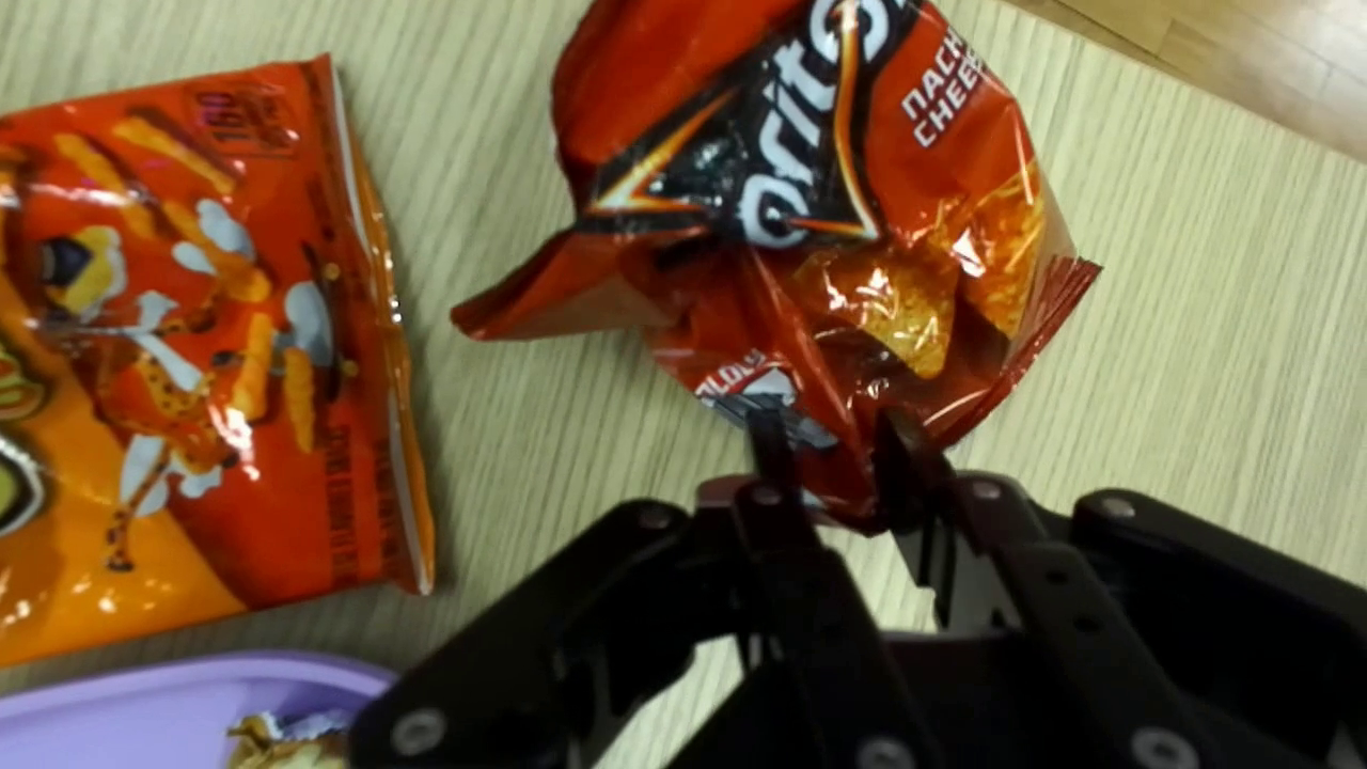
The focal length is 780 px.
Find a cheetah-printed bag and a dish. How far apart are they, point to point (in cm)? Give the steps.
Cheetah-printed bag: at (215, 352), depth ≈ 14.6 cm
Dish: at (127, 710), depth ≈ 17.0 cm
Gap across the image ≈ 8.4 cm
Depth gap = 17.0 - 14.6 = 2.4 cm
Distance = sqrt(gap across the image^2 + depth gap^2) = sqrt(8.4^2 + 2.4^2) = 8.7 cm
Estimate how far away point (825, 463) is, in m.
0.16
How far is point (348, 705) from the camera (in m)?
0.16
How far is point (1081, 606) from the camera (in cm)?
8.9
